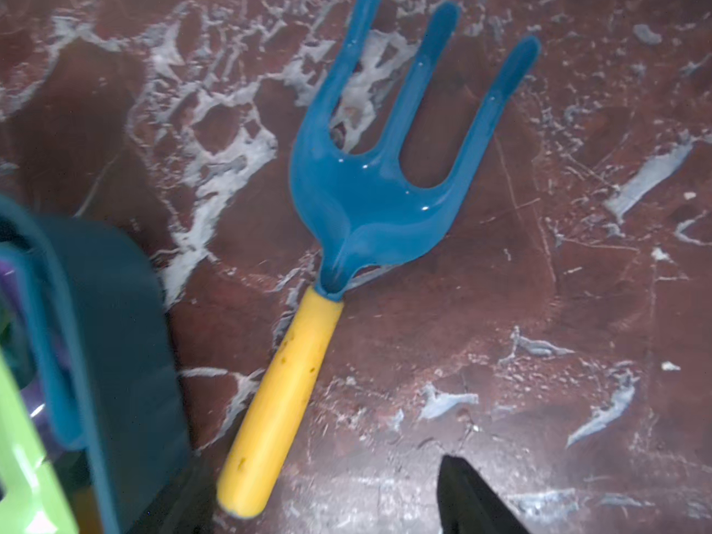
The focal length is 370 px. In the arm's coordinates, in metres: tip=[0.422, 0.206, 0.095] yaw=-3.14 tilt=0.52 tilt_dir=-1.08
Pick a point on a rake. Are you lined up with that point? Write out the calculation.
Rake: at (336, 282)
Where the gripper would land: (368, 381)
Gap right in the image: about -0.011 m
Gap up in the image: about 0.043 m
Image right, in the arm's axes = (cos(yaw), sin(yaw)) = (cos(-3.14), sin(-3.14)) = (-1.000, -0.002)
Image up, in the arm's axes = (-sin(yaw), cos(yaw)) = (0.002, -1.000)
Move = gap right * image right + gap up * image up = -0.011 * (-1.000, -0.002) + 0.043 * (0.002, -1.000) = (0.011, -0.043) m
Target = tip + move = (0.422, 0.206) + (0.011, -0.043) = (0.433, 0.163) m
Length of the move = sqrt(0.011^2 + (-0.043)^2) = 0.044 m
Lined up (within 0.02 m)? 0.044 >= 0.02, so no
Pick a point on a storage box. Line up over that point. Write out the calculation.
Storage box: at (124, 340)
Where the gripper would land: (368, 381)
Gap right in the image: about -0.094 m
Gap up in the image: about 0.019 m
Image right, in the arm's axes = (cos(yaw), sin(yaw)) = (cos(-3.14), sin(-3.14)) = (-1.000, -0.002)
Image up, in the arm's axes = (-sin(yaw), cos(yaw)) = (0.002, -1.000)
Move = gap right * image right + gap up * image up = -0.094 * (-1.000, -0.002) + 0.019 * (0.002, -1.000) = (0.094, -0.019) m
Target = tip + move = (0.422, 0.206) + (0.094, -0.019) = (0.516, 0.187) m
Length of the move = sqrt(0.094^2 + (-0.019)^2) = 0.096 m
Lined up before moving (within 0.02 m)? 0.096 >= 0.02, so no
